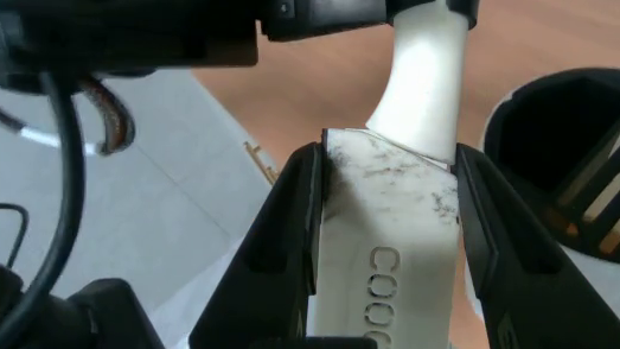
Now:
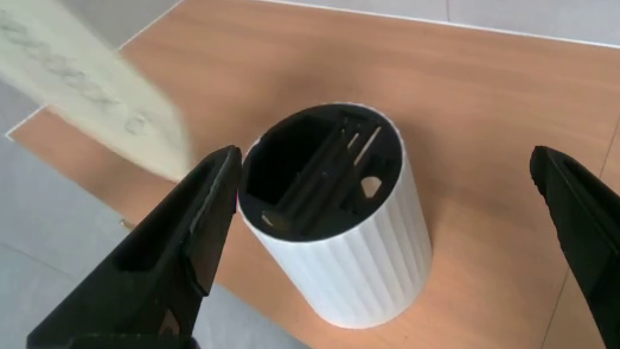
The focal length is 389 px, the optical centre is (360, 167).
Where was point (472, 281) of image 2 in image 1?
out of view
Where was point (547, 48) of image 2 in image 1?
out of view
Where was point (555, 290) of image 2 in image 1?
out of view
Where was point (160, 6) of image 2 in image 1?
out of view
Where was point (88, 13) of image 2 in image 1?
out of view
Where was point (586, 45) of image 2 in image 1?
out of view
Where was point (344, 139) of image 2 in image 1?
out of view
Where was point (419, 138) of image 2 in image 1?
out of view
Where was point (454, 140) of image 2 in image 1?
out of view
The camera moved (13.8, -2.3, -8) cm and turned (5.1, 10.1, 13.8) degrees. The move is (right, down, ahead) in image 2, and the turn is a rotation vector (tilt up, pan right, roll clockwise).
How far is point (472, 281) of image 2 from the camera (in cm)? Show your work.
Same point in image 1: out of view, so can't triangulate
Depth ≈ 44.5 cm
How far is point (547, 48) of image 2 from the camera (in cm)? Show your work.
Same point in image 1: out of view, so can't triangulate
Depth ≈ 65.3 cm
